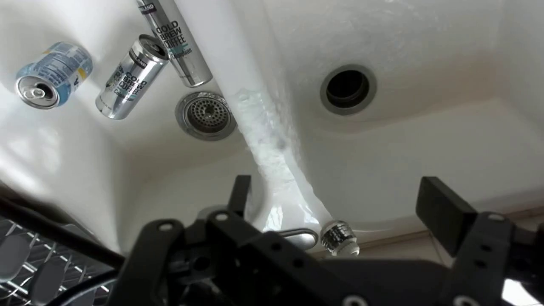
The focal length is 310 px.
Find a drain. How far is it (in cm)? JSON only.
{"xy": [205, 117], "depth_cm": 63.4}
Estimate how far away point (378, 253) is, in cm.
53.0
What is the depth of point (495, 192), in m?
0.490
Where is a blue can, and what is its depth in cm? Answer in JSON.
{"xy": [52, 77], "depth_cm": 43.7}
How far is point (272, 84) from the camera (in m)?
0.409
